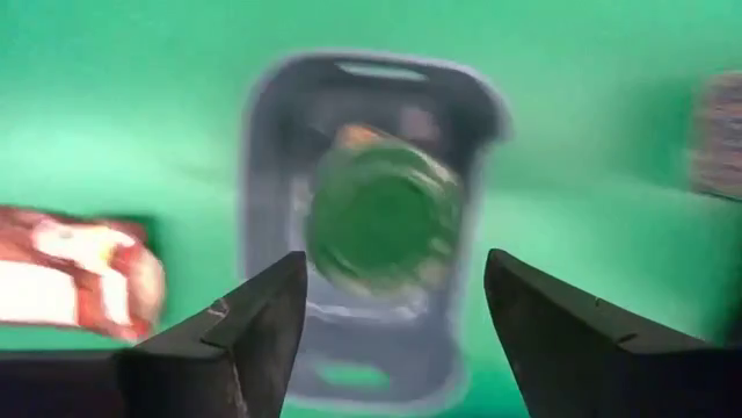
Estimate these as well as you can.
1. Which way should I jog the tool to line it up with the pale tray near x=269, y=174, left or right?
left
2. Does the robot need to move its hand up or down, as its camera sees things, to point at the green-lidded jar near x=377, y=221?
up
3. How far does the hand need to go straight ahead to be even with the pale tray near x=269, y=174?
6.9 cm
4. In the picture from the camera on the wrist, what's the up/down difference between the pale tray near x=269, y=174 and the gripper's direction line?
0.9 cm up
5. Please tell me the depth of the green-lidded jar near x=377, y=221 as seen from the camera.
10.5 cm
